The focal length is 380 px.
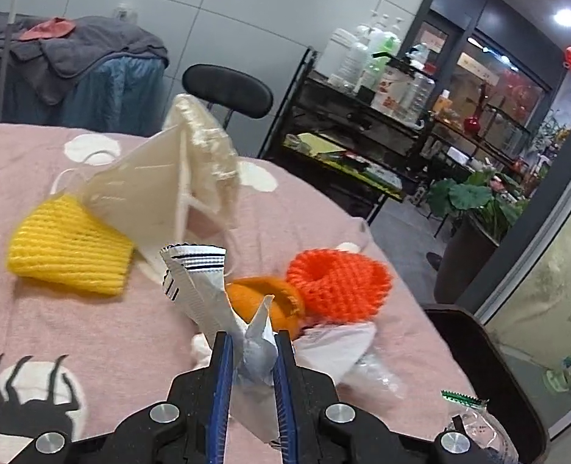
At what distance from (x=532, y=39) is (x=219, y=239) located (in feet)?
16.767

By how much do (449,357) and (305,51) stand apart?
1.163 meters

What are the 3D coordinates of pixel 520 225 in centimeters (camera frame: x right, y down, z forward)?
(115.4, -4.5, 157.3)

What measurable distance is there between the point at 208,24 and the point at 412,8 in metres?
0.748

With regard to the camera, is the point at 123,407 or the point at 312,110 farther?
the point at 312,110

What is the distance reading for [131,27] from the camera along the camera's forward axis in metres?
1.065

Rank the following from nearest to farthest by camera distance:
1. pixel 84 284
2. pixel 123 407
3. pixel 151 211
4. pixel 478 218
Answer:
pixel 123 407 → pixel 84 284 → pixel 151 211 → pixel 478 218

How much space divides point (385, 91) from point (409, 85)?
67 millimetres

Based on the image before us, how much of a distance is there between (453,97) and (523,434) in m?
4.471

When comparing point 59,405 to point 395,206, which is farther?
point 395,206

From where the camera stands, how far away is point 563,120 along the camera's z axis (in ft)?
11.498

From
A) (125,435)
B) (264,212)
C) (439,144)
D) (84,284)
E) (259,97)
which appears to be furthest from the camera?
(439,144)

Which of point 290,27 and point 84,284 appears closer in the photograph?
point 84,284

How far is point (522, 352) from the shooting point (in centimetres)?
181.1

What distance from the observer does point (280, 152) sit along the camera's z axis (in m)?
0.947

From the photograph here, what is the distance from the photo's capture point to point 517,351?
1.805 m

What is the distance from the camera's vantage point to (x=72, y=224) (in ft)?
0.816

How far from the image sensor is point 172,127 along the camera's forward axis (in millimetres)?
257

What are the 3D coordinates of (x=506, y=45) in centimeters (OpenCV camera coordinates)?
(276.9, -230.7, 361.6)

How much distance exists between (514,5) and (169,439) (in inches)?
201.57

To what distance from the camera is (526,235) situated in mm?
1525

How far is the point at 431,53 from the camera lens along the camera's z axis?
3882 mm

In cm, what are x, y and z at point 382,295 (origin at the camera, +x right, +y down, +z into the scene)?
(7.9, 5.1, 29.6)
